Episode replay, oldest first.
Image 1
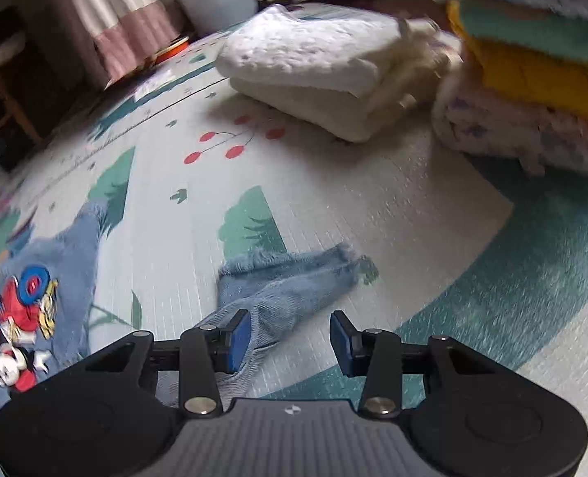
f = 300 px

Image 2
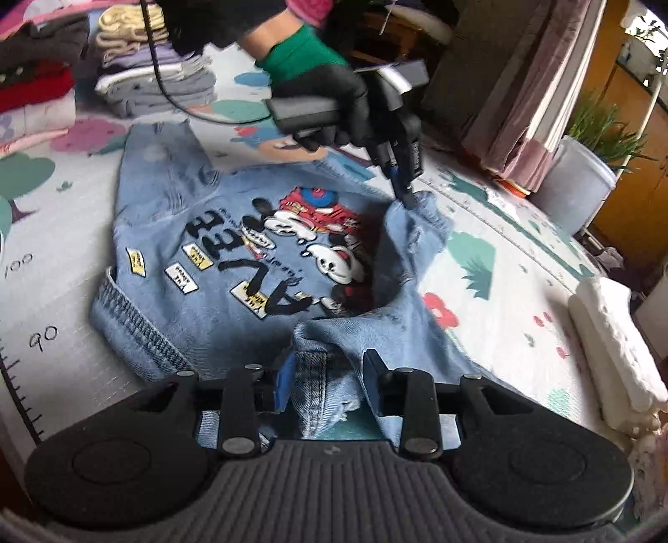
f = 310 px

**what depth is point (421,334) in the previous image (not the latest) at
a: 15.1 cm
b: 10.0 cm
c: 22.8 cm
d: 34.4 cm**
a

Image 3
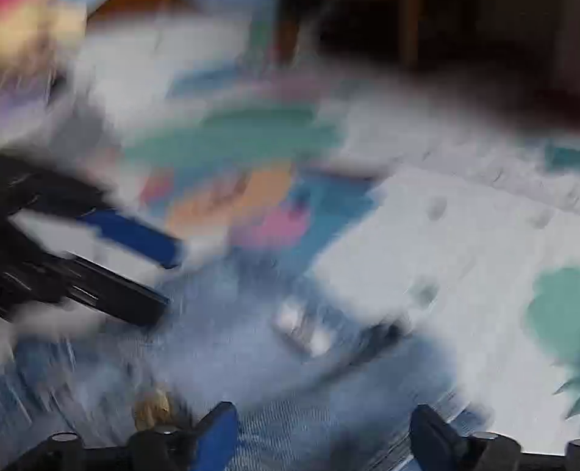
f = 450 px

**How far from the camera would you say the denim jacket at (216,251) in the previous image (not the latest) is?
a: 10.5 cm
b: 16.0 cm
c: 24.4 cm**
c

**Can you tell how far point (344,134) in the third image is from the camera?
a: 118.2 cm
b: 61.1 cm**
b

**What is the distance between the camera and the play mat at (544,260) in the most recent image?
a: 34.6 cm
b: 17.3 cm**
a

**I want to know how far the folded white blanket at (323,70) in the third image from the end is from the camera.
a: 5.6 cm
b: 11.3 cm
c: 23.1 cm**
c

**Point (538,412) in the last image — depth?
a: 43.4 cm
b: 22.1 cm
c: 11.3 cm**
b

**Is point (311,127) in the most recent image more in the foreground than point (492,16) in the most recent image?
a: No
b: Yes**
b

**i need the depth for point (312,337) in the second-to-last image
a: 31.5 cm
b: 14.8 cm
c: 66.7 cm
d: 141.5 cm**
b

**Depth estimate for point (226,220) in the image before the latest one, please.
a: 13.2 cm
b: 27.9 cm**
b

